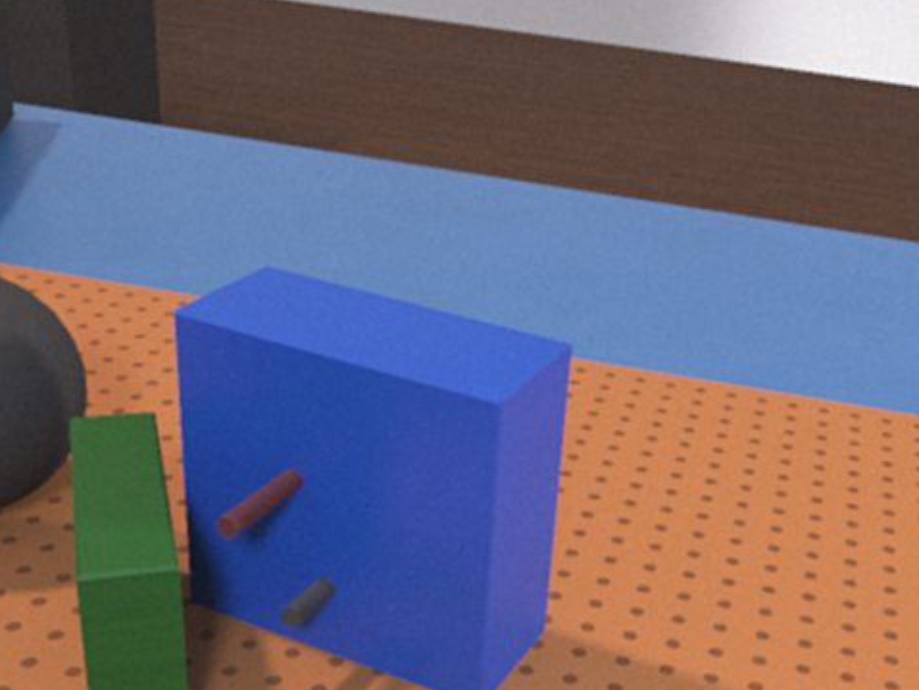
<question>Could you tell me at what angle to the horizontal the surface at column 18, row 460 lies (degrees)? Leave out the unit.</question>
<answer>77</answer>
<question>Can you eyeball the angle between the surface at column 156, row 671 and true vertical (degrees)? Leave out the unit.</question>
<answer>0</answer>
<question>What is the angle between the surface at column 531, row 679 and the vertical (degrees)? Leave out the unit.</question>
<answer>90</answer>
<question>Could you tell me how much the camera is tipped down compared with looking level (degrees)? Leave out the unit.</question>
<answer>24</answer>
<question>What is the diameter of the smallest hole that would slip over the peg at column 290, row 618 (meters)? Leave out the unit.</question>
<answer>0.005</answer>
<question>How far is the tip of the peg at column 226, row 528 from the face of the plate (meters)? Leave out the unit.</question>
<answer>0.022</answer>
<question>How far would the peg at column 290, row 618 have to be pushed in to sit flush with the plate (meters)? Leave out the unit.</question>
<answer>0.013</answer>
